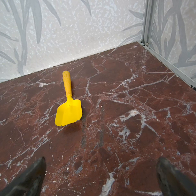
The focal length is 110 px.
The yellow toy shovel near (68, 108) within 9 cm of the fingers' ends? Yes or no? No
